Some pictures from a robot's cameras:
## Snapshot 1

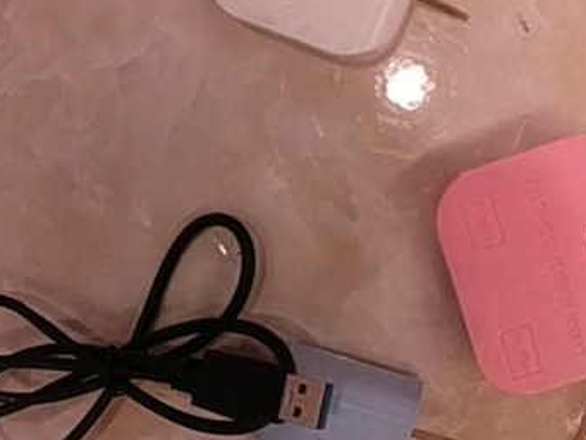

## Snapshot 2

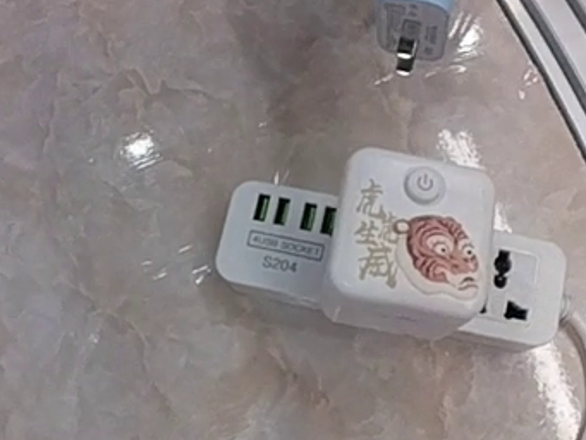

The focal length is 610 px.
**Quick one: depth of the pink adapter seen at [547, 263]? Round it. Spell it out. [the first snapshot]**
Six inches

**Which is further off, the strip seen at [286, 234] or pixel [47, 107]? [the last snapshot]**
Pixel [47, 107]

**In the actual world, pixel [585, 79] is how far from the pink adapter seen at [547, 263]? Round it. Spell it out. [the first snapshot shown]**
Two inches

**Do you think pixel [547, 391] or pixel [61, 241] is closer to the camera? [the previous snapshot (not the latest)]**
Pixel [547, 391]

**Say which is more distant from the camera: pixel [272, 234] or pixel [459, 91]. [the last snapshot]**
Pixel [459, 91]

